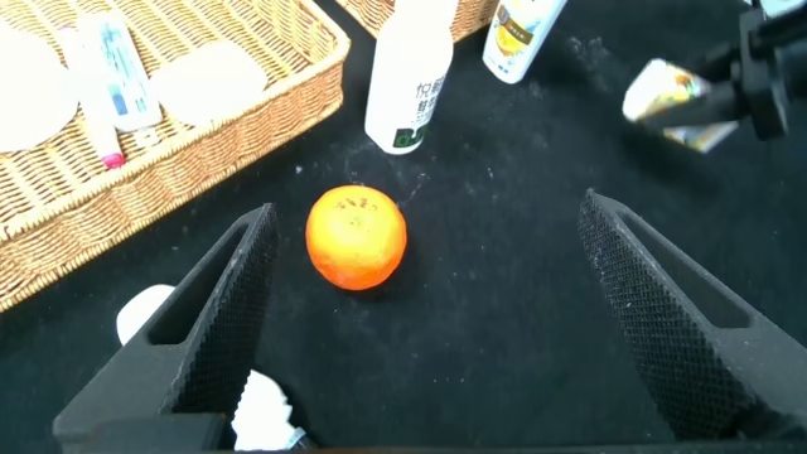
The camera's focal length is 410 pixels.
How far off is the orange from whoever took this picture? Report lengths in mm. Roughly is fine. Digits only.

268

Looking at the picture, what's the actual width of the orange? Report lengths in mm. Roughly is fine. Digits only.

68

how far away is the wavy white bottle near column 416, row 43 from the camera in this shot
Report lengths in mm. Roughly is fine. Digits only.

287

